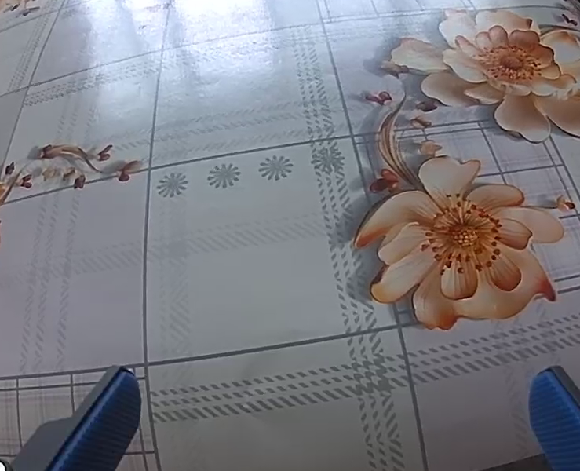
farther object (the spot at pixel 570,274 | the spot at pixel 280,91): spot at pixel 280,91
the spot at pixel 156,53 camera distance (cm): 28.3
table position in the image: 251,264
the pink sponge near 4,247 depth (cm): Pink sponge not visible.
